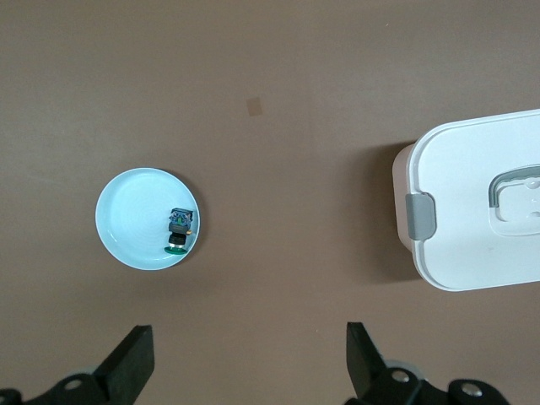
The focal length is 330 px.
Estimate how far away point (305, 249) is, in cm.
60.8
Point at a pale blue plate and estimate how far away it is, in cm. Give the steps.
Position in the image: (137, 200)
Edge pixels: (95, 218), (199, 218)
Apparent size = 199 − 95 = 104 px
Physical size ≈ 18.5 cm
Depth = focal length × physical size / apparent size = 330 × 18.5 / 104 = 58.7 cm
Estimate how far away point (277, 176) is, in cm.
59.0
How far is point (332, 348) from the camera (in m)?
0.64
